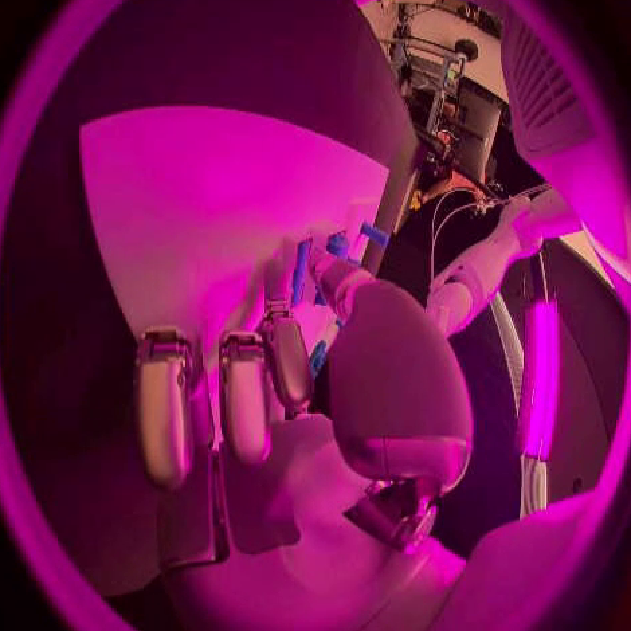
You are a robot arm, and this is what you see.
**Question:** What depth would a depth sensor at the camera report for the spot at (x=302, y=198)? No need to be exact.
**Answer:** about 13 centimetres

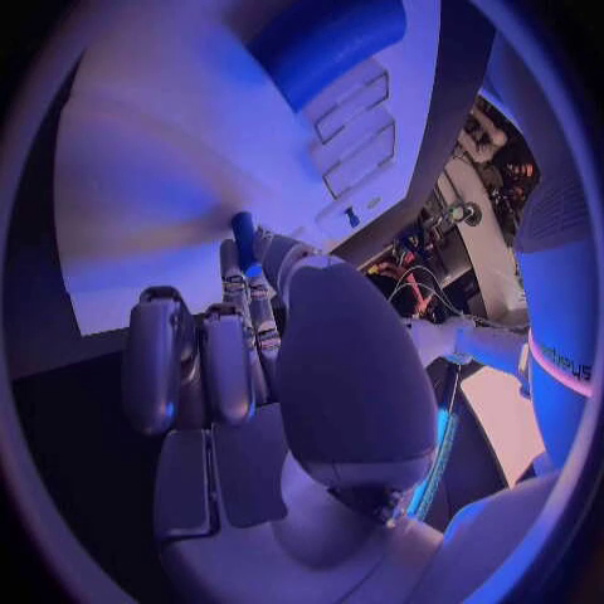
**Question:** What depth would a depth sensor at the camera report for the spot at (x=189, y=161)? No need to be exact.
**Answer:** about 7 centimetres

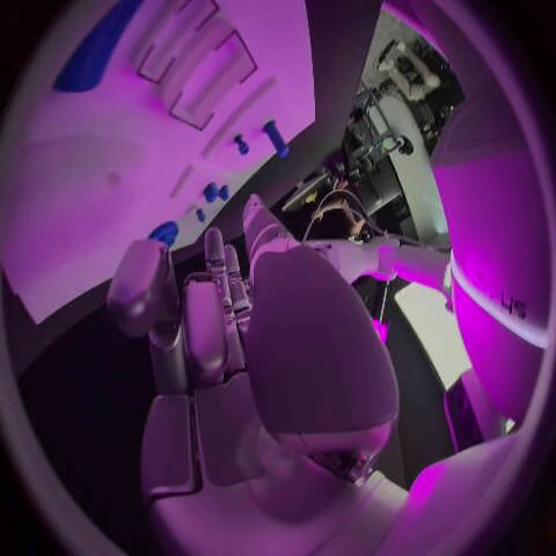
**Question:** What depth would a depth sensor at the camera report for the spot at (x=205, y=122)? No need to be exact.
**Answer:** about 11 centimetres

